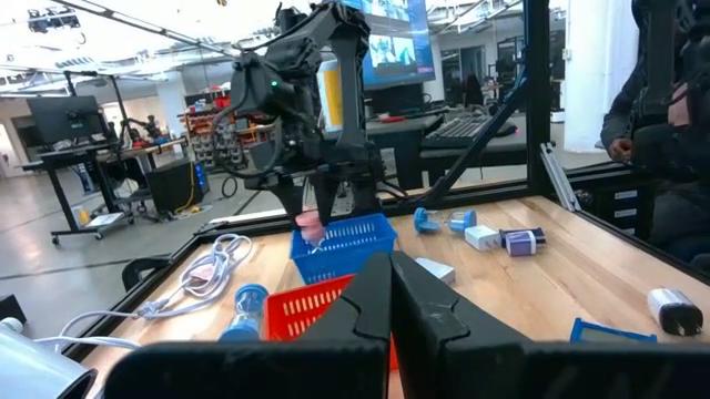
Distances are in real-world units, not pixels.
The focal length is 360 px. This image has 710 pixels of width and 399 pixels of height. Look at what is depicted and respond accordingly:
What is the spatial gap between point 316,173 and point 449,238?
257mm

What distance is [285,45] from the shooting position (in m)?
0.52

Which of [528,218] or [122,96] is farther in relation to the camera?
[122,96]

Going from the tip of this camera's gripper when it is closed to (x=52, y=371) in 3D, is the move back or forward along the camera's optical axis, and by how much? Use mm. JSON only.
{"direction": "forward", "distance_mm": 148}

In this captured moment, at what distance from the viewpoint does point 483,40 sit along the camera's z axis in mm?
4170

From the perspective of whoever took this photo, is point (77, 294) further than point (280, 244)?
Yes

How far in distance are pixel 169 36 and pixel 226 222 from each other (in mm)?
4668

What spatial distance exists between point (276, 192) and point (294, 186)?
2.7 centimetres

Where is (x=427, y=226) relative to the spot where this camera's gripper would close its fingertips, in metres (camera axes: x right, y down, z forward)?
(0.113, 0.023, 0.530)

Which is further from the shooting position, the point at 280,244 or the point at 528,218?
the point at 280,244

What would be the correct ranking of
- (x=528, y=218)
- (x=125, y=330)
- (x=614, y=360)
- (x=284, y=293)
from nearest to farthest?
1. (x=614, y=360)
2. (x=284, y=293)
3. (x=125, y=330)
4. (x=528, y=218)

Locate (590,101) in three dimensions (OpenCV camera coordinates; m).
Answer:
(2.263, -0.988, 3.465)

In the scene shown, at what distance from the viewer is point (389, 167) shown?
108.3 cm

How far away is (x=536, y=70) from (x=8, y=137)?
19.455 ft

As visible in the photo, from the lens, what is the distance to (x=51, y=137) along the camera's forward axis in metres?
3.29

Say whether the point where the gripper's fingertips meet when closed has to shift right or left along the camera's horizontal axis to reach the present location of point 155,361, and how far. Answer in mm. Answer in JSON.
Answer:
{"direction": "left", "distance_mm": 30}

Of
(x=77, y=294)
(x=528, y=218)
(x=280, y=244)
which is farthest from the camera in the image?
(x=77, y=294)

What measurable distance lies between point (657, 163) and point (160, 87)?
5.32 metres

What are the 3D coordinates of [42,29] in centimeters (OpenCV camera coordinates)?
(-368.5, -202.8, 416.1)

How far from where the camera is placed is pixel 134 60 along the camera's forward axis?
14.826 ft

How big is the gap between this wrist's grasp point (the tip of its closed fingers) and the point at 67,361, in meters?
0.30

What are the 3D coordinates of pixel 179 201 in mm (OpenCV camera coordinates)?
(-1987, -19, 3972)

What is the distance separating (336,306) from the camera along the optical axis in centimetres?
7.1

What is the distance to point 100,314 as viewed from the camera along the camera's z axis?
1.516 feet

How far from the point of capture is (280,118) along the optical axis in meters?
0.47

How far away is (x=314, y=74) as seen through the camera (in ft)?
1.72

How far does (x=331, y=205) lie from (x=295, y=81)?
18.0 cm
